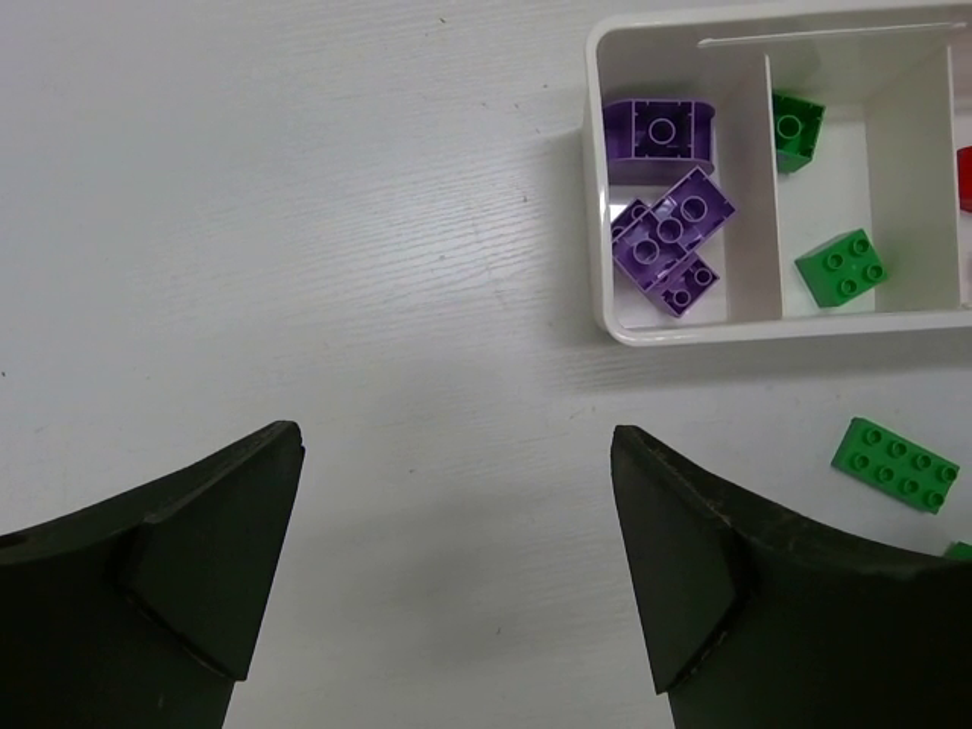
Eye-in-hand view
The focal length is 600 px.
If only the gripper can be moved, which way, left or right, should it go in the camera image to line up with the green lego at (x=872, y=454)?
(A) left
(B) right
(B)
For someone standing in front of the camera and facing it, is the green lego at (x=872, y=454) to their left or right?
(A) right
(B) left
(B)
